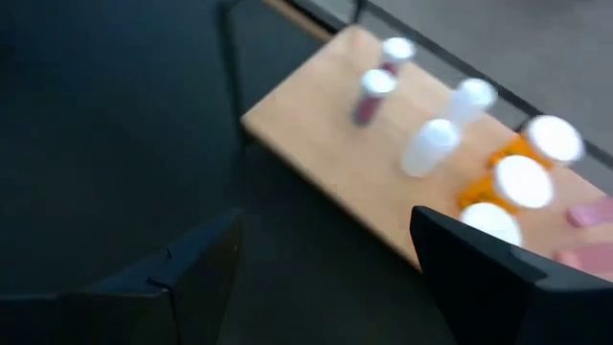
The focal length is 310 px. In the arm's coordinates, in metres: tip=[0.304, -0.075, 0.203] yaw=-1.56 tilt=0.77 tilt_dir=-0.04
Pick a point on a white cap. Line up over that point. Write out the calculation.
White cap: pixel (522, 181)
Spot straight below the gripper: (305, 278)
Gap right in the picture ≈ 0.167 m
Gap up in the picture ≈ 0.065 m
Picture right, in the arm's axes = (cos(yaw), sin(yaw)) = (cos(-1.56), sin(-1.56)) = (0.011, -1.000)
Picture up, in the arm's axes = (-sin(yaw), cos(yaw)) = (1.000, 0.011)
Move = gap right × picture right + gap up × picture up = 0.167 × (0.011, -1.000) + 0.065 × (1.000, 0.011) = (0.067, -0.166) m
Goal = tip + move = (0.304, -0.075) + (0.067, -0.166) = (0.371, -0.241) m
Distance to move = √(0.067² + (-0.166)²) = 0.179 m
Lined up before moving (within 0.02 m)? 0.179 ≥ 0.02, so no
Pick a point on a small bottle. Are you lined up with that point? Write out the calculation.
Small bottle: pixel (437, 139)
Spot straight below the gripper: (305, 278)
Gap right in the picture ≈ 0.104 m
Gap up in the picture ≈ 0.103 m
Picture right, in the arm's axes = (cos(yaw), sin(yaw)) = (cos(-1.56), sin(-1.56)) = (0.011, -1.000)
Picture up, in the arm's axes = (-sin(yaw), cos(yaw)) = (1.000, 0.011)
Move = gap right × picture right + gap up × picture up = 0.104 × (0.011, -1.000) + 0.103 × (1.000, 0.011) = (0.104, -0.103) m
Goal = tip + move = (0.304, -0.075) + (0.104, -0.103) = (0.408, -0.178) m
Distance to move = √(0.104² + (-0.103)²) = 0.146 m
Lined up (within 0.02 m)? 0.146 ≥ 0.02, so no
